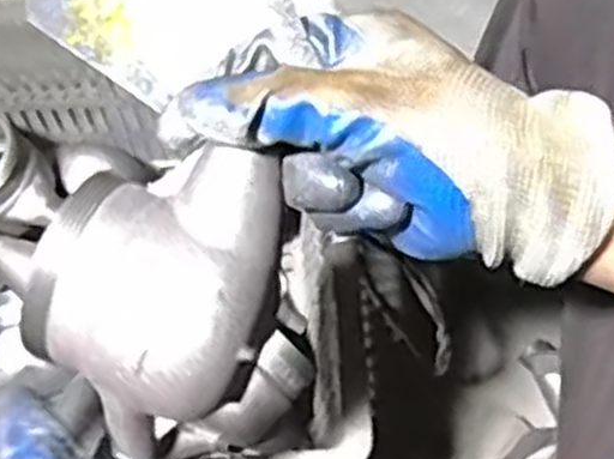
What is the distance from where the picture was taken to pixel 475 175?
0.31m

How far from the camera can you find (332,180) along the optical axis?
1.077ft

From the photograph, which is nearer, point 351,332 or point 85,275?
point 85,275

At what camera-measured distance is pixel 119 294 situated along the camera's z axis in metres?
0.34

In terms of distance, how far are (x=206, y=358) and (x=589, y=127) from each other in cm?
14.9

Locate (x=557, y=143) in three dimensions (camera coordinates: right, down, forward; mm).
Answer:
(80, -28, 309)

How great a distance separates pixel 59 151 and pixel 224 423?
265 mm

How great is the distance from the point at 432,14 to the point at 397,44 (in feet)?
2.06

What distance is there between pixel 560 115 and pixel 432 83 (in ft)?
0.14

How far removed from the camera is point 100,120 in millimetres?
754

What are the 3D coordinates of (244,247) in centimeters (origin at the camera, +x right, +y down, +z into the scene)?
(-2.2, 0.6, 33.5)

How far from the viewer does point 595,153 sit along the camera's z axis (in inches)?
12.15

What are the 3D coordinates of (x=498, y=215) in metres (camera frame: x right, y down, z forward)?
(0.063, -0.005, 0.318)

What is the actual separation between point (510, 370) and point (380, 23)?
48.9cm

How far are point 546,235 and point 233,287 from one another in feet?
0.35

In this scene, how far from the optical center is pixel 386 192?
329mm

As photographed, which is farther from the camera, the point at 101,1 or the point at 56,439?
the point at 101,1

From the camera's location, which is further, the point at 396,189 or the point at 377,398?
the point at 377,398

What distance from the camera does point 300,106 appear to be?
318 mm

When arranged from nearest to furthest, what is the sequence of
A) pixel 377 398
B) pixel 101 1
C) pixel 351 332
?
pixel 351 332
pixel 101 1
pixel 377 398

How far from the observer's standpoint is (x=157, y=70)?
575mm

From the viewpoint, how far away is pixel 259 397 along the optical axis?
66.9 centimetres

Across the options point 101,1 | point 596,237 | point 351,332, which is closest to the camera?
point 596,237
